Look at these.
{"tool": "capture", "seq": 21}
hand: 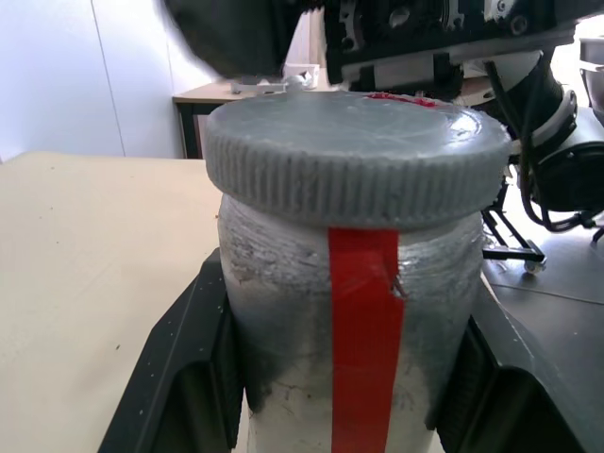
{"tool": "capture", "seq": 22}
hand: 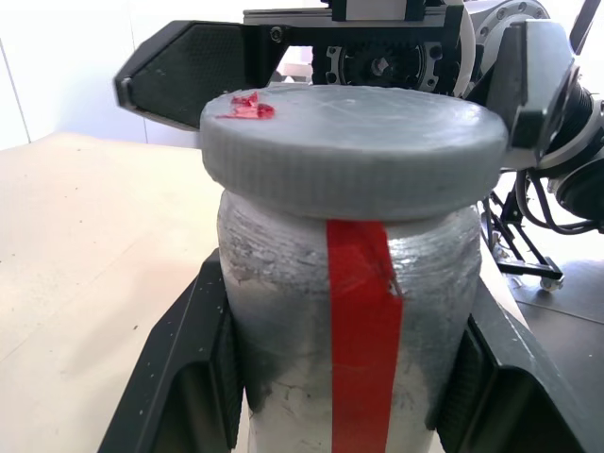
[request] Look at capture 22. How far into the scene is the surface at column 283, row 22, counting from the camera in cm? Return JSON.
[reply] {"estimate_cm": 11.5}
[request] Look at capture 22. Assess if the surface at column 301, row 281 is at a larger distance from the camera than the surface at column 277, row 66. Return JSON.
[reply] {"estimate": false}
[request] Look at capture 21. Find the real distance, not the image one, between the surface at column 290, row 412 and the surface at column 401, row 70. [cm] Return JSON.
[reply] {"estimate_cm": 10.6}
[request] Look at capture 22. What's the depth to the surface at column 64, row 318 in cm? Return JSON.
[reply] {"estimate_cm": 28.9}
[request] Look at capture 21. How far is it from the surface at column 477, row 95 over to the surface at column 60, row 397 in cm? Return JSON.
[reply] {"estimate_cm": 33.9}
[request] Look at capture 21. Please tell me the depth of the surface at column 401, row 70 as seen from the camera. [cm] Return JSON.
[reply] {"estimate_cm": 12.0}
